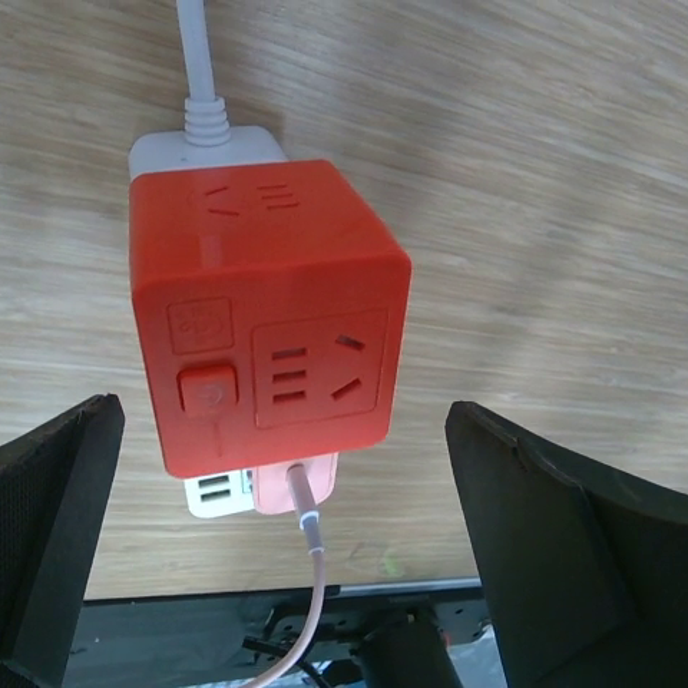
how wide would u say the red cube socket at (270, 275) is
Roughly is fine. Tell me briefly.
2 inches
Out of the pink charger at (270, 479) and the red cube socket at (270, 275), which is closer in? Answer in a sentence.
That's the red cube socket.
